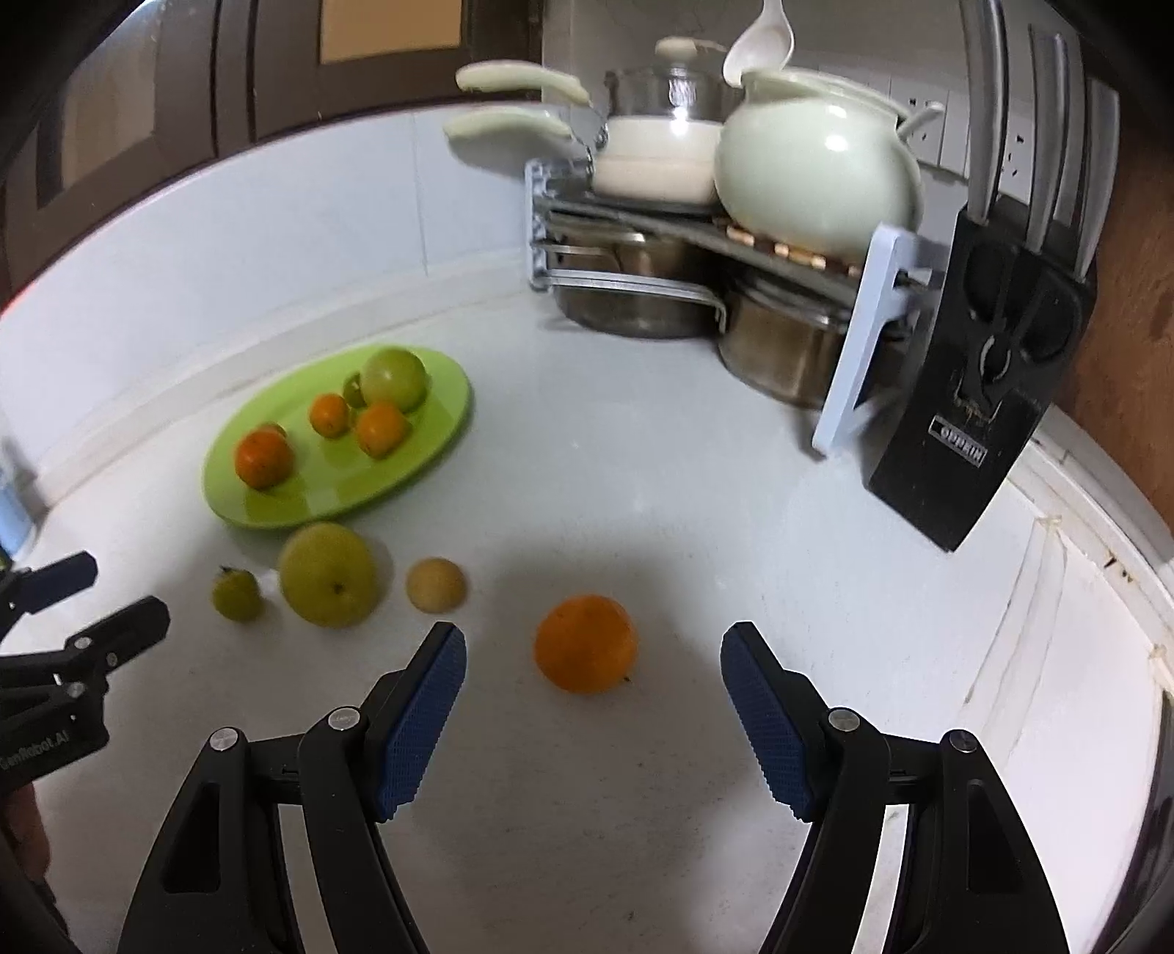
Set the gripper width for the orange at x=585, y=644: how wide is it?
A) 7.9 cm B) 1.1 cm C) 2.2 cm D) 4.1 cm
D) 4.1 cm
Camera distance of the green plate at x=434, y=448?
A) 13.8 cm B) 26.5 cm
B) 26.5 cm
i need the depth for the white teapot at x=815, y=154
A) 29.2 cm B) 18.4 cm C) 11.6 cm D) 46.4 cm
B) 18.4 cm
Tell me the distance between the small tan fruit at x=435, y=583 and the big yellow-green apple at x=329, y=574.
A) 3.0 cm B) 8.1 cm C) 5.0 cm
C) 5.0 cm
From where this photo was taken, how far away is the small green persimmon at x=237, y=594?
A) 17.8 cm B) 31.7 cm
A) 17.8 cm
